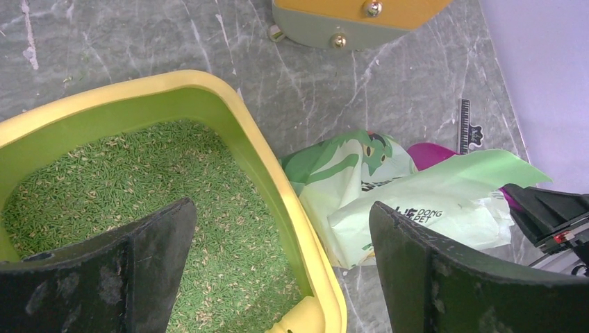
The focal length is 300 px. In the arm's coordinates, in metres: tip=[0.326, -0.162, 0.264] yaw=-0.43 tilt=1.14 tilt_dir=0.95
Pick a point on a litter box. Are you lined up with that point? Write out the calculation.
Litter box: pixel (92, 114)
Where the gripper would land if lowered straight down: (214, 219)
Offset right in the image ≈ -0.114 m
Offset up in the image ≈ 0.074 m
Image right, in the arm's axes = (cos(yaw), sin(yaw)) = (cos(-0.43), sin(-0.43)) = (0.909, -0.417)
Image up, in the arm's axes = (-sin(yaw), cos(yaw)) = (0.417, 0.909)
Move = offset right × image right + offset up × image up = -0.114 × (0.909, -0.417) + 0.074 × (0.417, 0.909) = (-0.073, 0.115) m
Target = tip + move = (0.326, -0.162) + (-0.073, 0.115) = (0.253, -0.047) m
Length of the move = √((-0.073)² + 0.115²) = 0.136 m
Lined up (within 0.02 m)? 0.136 ≥ 0.02, so no
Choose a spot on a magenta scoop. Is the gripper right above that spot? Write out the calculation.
Magenta scoop: pixel (428, 154)
Where the gripper would land if lowered straight down: (214, 219)
Offset right in the image ≈ 0.334 m
Offset up in the image ≈ 0.114 m
Image right, in the arm's axes = (cos(yaw), sin(yaw)) = (cos(-0.43), sin(-0.43)) = (0.909, -0.417)
Image up, in the arm's axes = (-sin(yaw), cos(yaw)) = (0.417, 0.909)
Move = offset right × image right + offset up × image up = 0.334 × (0.909, -0.417) + 0.114 × (0.417, 0.909) = (0.351, -0.036) m
Target = tip + move = (0.326, -0.162) + (0.351, -0.036) = (0.677, -0.198) m
Length of the move = √(0.351² + (-0.036)²) = 0.353 m
Lined up (within 0.02 m)? 0.353 ≥ 0.02, so no
